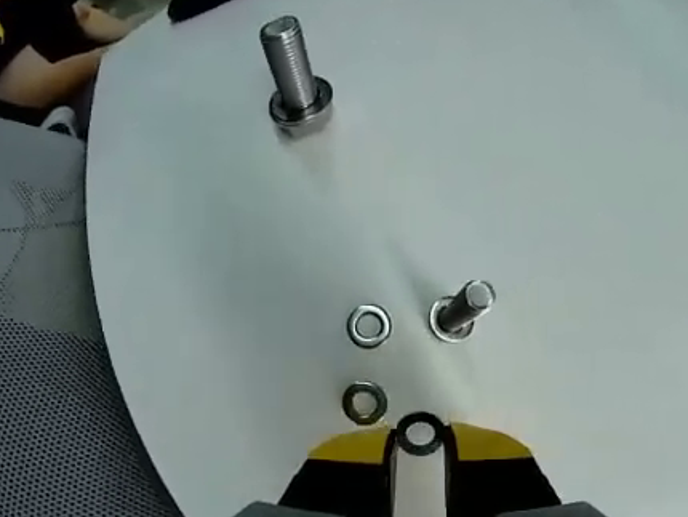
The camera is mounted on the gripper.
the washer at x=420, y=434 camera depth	117 millimetres
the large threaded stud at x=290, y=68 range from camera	142 millimetres
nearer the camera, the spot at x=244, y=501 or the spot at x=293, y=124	The spot at x=244, y=501
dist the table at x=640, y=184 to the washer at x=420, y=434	196 millimetres
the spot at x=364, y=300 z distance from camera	151 millimetres
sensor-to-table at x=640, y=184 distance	145 millimetres
